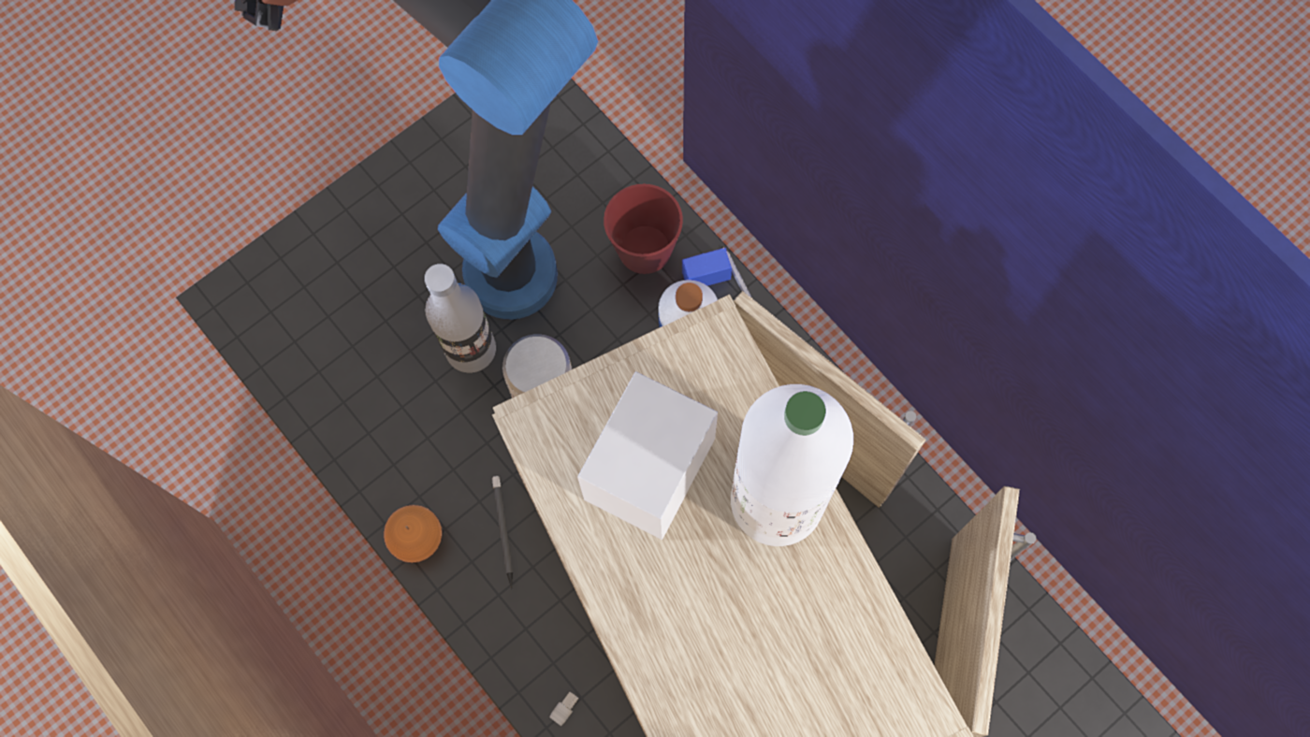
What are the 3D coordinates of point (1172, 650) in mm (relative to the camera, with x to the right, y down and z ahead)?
(788, 429, 2158)

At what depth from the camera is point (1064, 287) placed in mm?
1670

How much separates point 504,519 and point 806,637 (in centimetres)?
44.1

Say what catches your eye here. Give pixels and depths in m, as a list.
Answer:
- cup (643, 226): 1.713 m
- block (707, 267): 1.658 m

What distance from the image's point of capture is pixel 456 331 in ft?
5.02

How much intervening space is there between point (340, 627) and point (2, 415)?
0.90 metres

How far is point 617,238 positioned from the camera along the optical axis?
5.520 feet

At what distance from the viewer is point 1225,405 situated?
5.067 ft

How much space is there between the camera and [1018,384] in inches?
77.61

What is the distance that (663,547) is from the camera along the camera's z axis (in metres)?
1.33

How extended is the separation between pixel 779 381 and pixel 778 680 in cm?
34.4

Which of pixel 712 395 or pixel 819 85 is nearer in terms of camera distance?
pixel 712 395

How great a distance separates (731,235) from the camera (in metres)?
2.50

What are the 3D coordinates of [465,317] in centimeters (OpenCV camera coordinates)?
(-20.3, -5.5, 152.0)

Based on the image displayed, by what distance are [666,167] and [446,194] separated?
866 millimetres

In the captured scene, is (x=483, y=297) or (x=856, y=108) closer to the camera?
(x=483, y=297)

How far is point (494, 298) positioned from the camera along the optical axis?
165.5 cm

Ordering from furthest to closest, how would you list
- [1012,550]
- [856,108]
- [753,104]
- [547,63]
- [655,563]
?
[753,104] > [856,108] > [1012,550] > [655,563] > [547,63]
